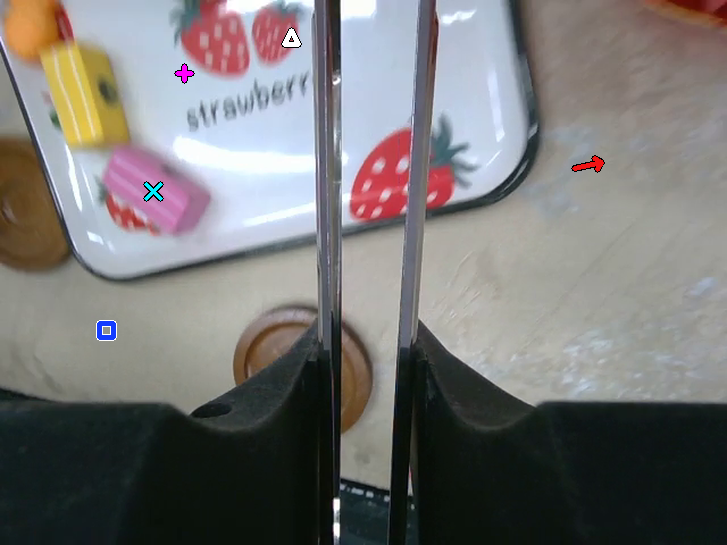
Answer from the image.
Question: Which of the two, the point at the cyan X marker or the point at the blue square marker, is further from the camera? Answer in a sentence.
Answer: Checking the point at the cyan X marker against the point at the blue square marker, the farther from the camera turns out to be the point at the blue square marker.

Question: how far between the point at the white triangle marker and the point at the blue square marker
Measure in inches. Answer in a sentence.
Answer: A string stretched from the point at the white triangle marker to the point at the blue square marker would measure 11.1 inches.

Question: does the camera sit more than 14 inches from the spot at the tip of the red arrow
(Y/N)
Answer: N

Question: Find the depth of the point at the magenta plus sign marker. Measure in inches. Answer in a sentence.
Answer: The z-distance from the camera to the point at the magenta plus sign marker is 12.3 inches.

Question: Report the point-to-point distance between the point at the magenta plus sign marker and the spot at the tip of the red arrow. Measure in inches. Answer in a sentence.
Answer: As the crow flies, the point at the magenta plus sign marker to the spot at the tip of the red arrow is 11.3 inches.

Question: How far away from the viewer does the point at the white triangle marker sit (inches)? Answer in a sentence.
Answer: The estimated depth of the point at the white triangle marker from the camera is 11.5 inches.

